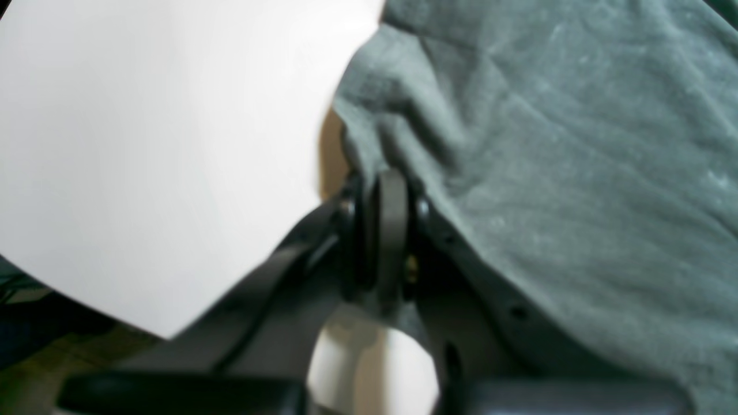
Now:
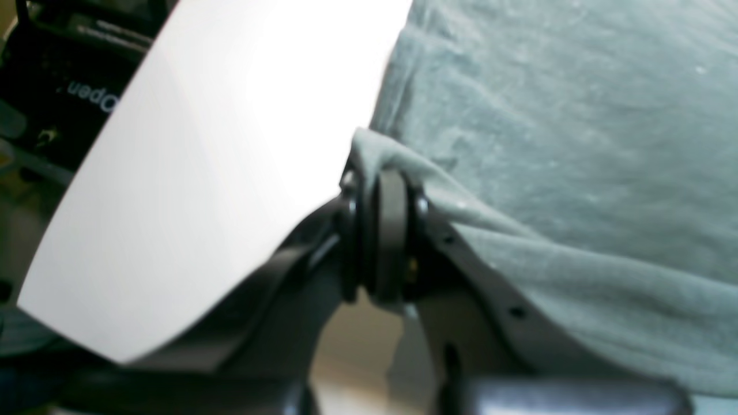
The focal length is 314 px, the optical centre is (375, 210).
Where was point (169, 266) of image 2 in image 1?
[56, 102]
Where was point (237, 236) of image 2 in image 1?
[176, 56]
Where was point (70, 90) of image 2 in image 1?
out of view
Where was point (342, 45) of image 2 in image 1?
out of view
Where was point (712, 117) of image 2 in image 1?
out of view
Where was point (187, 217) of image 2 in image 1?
[85, 22]
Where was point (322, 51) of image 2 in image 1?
out of view
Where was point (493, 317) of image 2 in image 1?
on the gripper
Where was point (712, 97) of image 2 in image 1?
out of view
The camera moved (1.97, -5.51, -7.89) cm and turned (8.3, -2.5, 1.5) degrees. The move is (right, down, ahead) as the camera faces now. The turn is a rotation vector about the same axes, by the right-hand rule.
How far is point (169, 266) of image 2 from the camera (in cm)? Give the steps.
Same point in image 1: (56, 102)
Lens distortion: small
Corrected for the turn = (56, 102) rotated by (-8.3, 2.5, -1.5) degrees = (91, 162)
Disparity in y = 162 - 266 = -104 px
Pixels from centre = 162 - 210 = -48 px
Depth = (focal length * move down - pixels from centre * move ahead) / disparity = (314 * (-5.51) - (-48) * (-7.89)) / (-104) = (-1730.14 - 378.72) / (-104) = -2108.86 / (-104) = 20.3 cm
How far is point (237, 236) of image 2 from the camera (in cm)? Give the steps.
Same point in image 1: (176, 56)
Lens distortion: small
Corrected for the turn = (176, 56) rotated by (-8.3, 2.5, -1.5) degrees = (202, 117)
Disparity in y = 117 - 236 = -119 px
Pixels from centre = 117 - 210 = -93 px
Depth = (focal length * move down - pixels from centre * move ahead) / disparity = (314 * (-5.51) - (-93) * (-7.89)) / (-119) = (-1730.14 - 733.77) / (-119) = -2463.91 / (-119) = 20.7 cm
